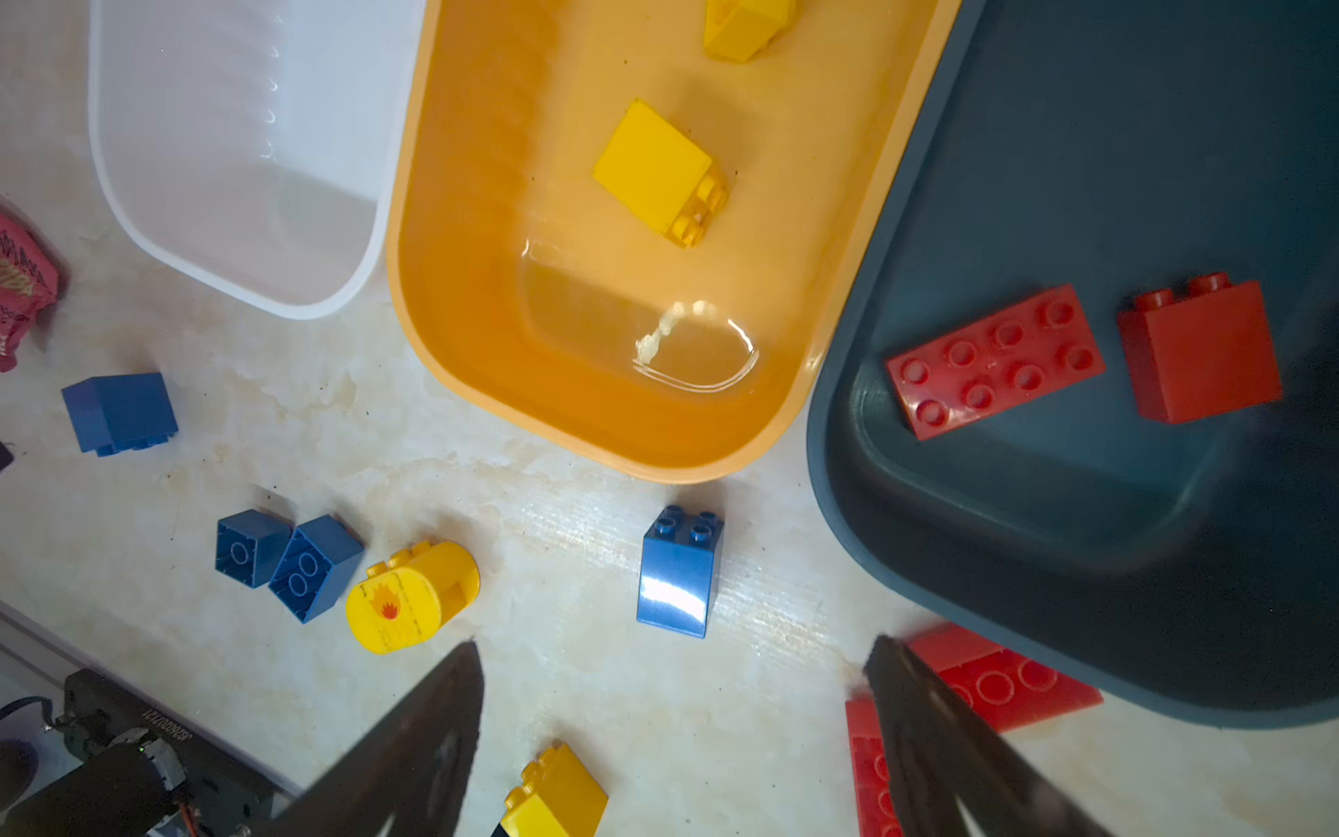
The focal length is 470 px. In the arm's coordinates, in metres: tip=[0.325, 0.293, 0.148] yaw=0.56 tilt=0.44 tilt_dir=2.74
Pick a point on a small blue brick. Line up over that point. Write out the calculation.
Small blue brick: at (681, 545)
Spot straight below the gripper: (744, 483)
Offset right in the picture ≈ -0.023 m
Offset up in the picture ≈ -0.018 m
Picture right, in the arm's axes = (cos(yaw), sin(yaw)) = (cos(0.56), sin(0.56)) = (0.847, 0.531)
Picture up, in the arm's axes = (-sin(yaw), cos(yaw)) = (-0.531, 0.847)
Move = offset right · picture right + offset up · picture up = -0.023 · (0.847, 0.531) + (-0.018) · (-0.531, 0.847) = (-0.010, -0.027) m
Goal = tip + move = (0.325, 0.293) + (-0.010, -0.027) = (0.315, 0.266) m
Distance to move = √((-0.010)² + (-0.027)²) = 0.029 m
Already lined up (within 0.02 m)? 0.029 ≥ 0.02, so no
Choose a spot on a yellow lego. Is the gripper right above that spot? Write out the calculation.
Yellow lego: at (657, 172)
Spot straight below the gripper: (744, 483)
Offset right in the picture ≈ -0.030 m
Offset up in the picture ≈ 0.122 m
Picture right, in the arm's axes = (cos(yaw), sin(yaw)) = (cos(0.56), sin(0.56)) = (0.847, 0.531)
Picture up, in the arm's axes = (-sin(yaw), cos(yaw)) = (-0.531, 0.847)
Move = offset right · picture right + offset up · picture up = -0.030 · (0.847, 0.531) + 0.122 · (-0.531, 0.847) = (-0.090, 0.087) m
Goal = tip + move = (0.325, 0.293) + (-0.090, 0.087) = (0.235, 0.380) m
Distance to move = √((-0.090)² + 0.087²) = 0.125 m
Lined up (within 0.02 m)? 0.125 ≥ 0.02, so no
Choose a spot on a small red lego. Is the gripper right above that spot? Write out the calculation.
Small red lego: at (1201, 361)
Spot straight below the gripper: (744, 483)
Offset right in the picture ≈ 0.156 m
Offset up in the picture ≈ 0.055 m
Picture right, in the arm's axes = (cos(yaw), sin(yaw)) = (cos(0.56), sin(0.56)) = (0.847, 0.531)
Picture up, in the arm's axes = (-sin(yaw), cos(yaw)) = (-0.531, 0.847)
Move = offset right · picture right + offset up · picture up = 0.156 · (0.847, 0.531) + 0.055 · (-0.531, 0.847) = (0.103, 0.129) m
Goal = tip + move = (0.325, 0.293) + (0.103, 0.129) = (0.428, 0.422) m
Distance to move = √(0.103² + 0.129²) = 0.165 m
Lined up (within 0.02 m)? 0.165 ≥ 0.02, so no
